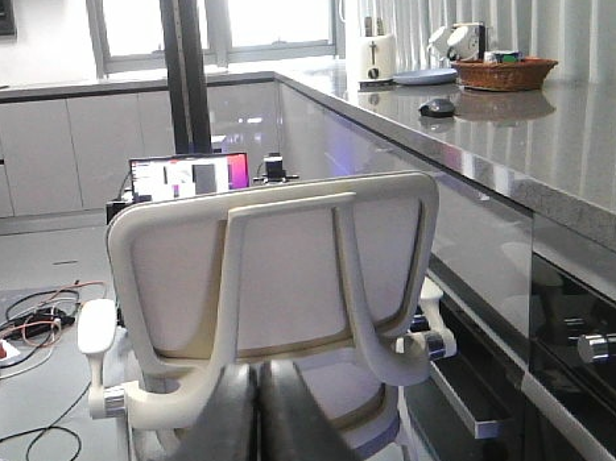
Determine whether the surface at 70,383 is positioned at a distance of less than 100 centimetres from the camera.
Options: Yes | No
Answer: No
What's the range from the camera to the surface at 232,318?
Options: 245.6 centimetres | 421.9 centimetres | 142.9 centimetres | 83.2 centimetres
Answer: 83.2 centimetres
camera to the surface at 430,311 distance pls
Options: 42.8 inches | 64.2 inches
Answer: 42.8 inches
